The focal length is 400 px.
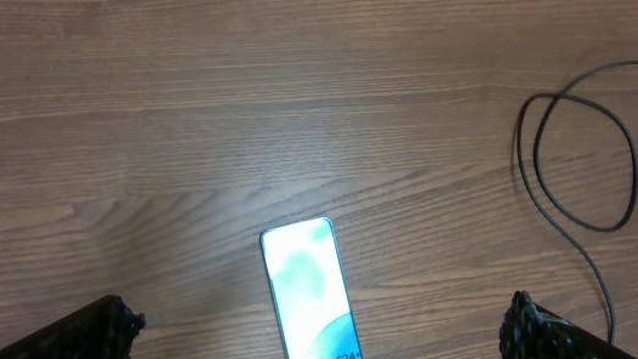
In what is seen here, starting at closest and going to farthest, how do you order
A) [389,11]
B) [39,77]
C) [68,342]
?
[68,342]
[39,77]
[389,11]

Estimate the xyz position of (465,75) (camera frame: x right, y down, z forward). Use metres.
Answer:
(0.188, -0.133, 0.504)

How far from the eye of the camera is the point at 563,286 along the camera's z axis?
19.17 inches

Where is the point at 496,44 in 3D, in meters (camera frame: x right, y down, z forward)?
(0.239, -0.182, 0.525)

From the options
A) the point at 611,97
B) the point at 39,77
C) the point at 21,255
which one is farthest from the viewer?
the point at 611,97

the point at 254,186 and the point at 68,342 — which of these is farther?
the point at 254,186

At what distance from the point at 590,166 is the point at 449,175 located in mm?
220

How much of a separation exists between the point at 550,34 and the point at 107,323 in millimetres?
643

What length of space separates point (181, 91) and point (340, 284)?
261mm

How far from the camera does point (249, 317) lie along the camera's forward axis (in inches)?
15.39

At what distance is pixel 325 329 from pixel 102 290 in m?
0.216

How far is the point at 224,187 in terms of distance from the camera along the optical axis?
1.336ft

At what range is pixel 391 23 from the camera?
49.0cm

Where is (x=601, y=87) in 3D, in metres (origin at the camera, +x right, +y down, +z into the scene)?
(0.406, -0.132, 0.559)

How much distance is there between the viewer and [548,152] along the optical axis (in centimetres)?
51.6

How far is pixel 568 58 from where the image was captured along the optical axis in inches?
21.76

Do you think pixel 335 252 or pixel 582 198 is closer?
pixel 335 252

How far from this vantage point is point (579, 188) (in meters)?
0.519

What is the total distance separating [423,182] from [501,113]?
151 mm

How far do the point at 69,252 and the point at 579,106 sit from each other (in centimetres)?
64.3

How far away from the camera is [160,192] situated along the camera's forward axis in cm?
39.1

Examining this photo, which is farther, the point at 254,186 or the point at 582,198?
the point at 582,198

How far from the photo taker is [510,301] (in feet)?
1.526
